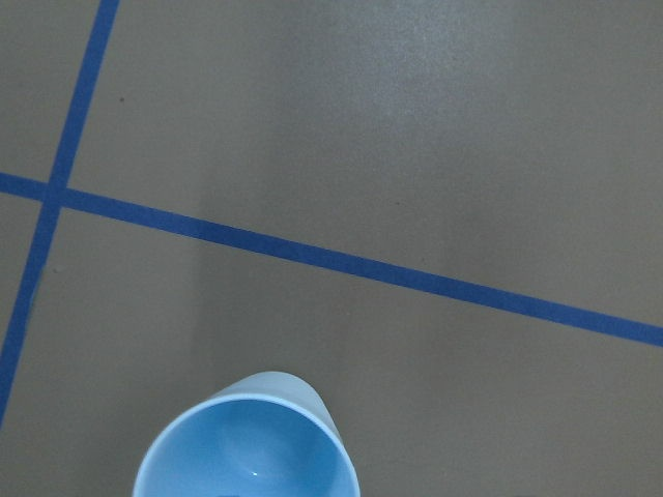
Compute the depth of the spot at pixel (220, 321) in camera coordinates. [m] About 0.242 m
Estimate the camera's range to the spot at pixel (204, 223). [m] About 0.244 m
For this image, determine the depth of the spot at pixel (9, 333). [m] About 0.240 m
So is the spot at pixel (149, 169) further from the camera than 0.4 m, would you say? No
